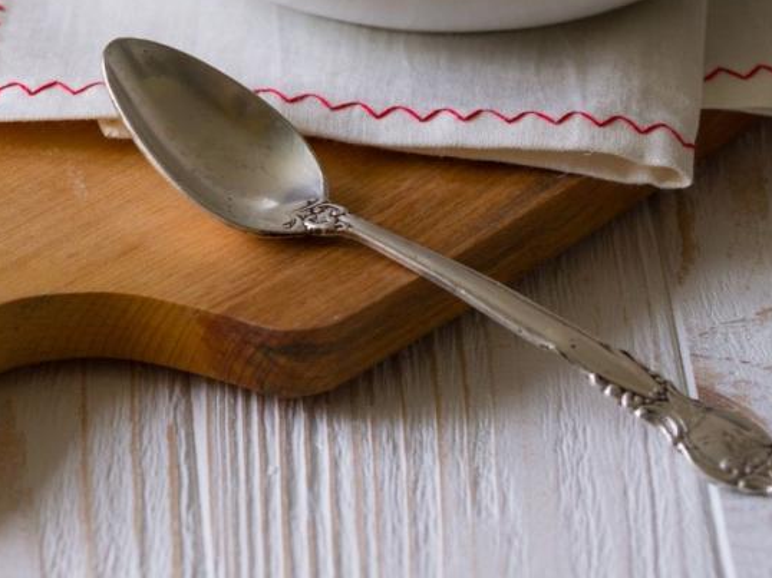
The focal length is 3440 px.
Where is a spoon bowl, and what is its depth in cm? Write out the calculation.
Location: (221, 164)
Edge pixels: (106, 48), (310, 228)
Span in the image = √((310 − 106)² + (228 − 48)²) = 272 px
True span ≈ 4.6 cm
Depth = focal length × true span / span in the image = 3440 × 4.6 / 272 = 58.2 cm
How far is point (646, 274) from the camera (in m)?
0.577
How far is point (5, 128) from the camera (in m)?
0.590
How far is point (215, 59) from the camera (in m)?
0.598
